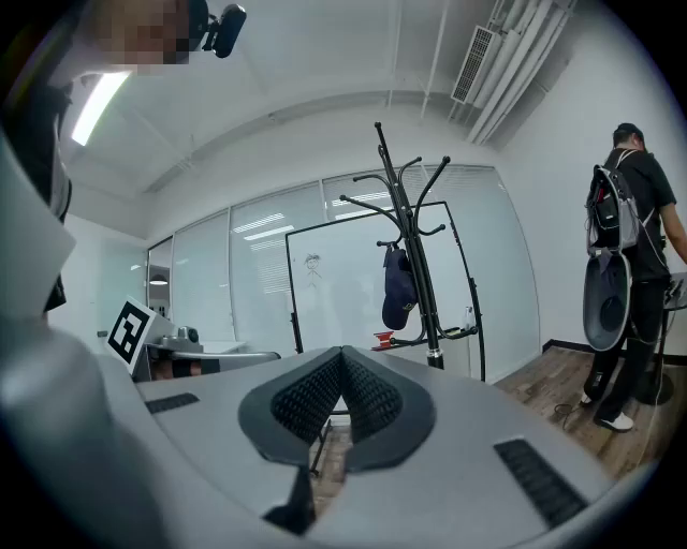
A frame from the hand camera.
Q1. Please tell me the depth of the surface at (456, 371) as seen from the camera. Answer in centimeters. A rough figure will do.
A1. 118 cm

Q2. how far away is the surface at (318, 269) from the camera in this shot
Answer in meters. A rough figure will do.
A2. 1.07 m

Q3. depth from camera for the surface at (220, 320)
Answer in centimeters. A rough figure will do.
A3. 144 cm

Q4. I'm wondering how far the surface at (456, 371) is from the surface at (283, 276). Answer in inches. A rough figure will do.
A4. 72 in

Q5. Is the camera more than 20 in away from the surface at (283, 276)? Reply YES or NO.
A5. YES

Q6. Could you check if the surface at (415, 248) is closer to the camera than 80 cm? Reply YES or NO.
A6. YES

